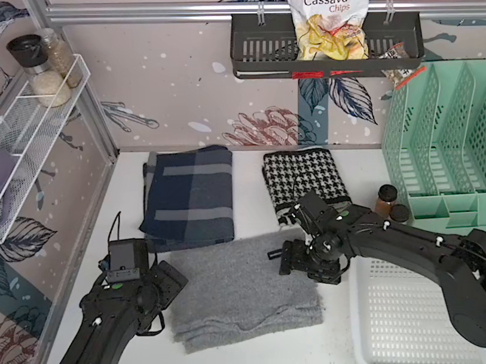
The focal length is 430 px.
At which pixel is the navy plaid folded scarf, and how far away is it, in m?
(192, 188), 1.118 m
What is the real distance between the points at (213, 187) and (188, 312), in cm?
35.1
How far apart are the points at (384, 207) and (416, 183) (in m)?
0.193
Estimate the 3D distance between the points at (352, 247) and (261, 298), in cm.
28.5
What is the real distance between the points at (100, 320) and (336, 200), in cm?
63.0
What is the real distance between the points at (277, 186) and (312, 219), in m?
0.326
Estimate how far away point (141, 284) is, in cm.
66.3
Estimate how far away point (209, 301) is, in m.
0.899
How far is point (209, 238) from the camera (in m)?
1.039
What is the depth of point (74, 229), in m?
1.123
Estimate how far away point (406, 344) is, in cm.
87.5
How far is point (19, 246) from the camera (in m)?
0.895
